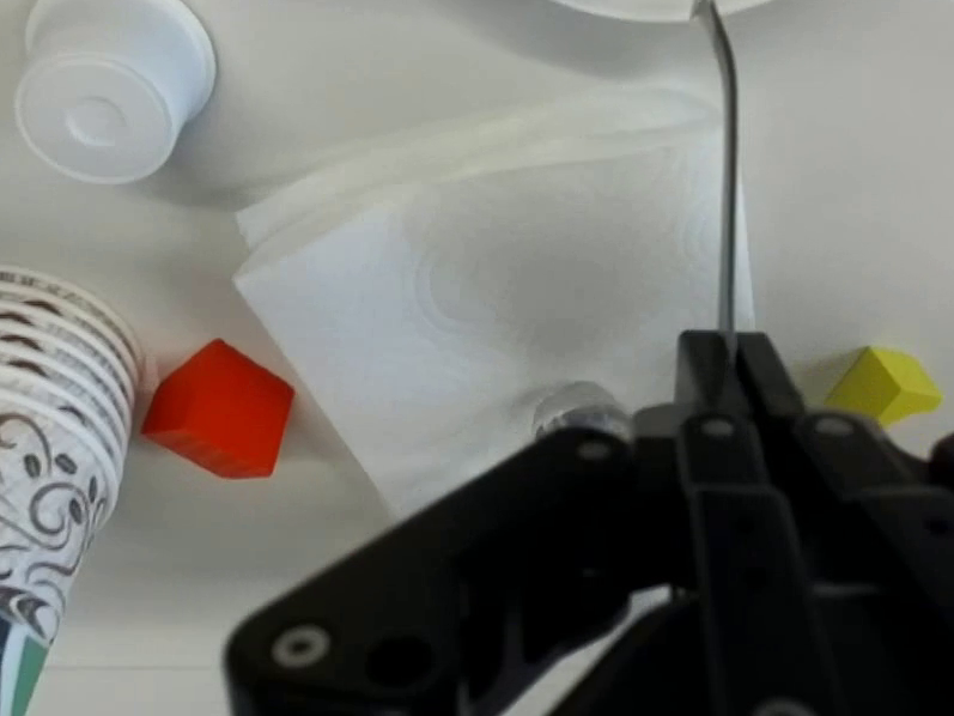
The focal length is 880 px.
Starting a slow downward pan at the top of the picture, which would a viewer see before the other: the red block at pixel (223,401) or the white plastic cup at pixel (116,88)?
the white plastic cup

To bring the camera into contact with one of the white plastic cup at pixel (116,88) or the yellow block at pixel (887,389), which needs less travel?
the white plastic cup

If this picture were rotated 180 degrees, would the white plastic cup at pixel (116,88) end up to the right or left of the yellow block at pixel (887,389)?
right

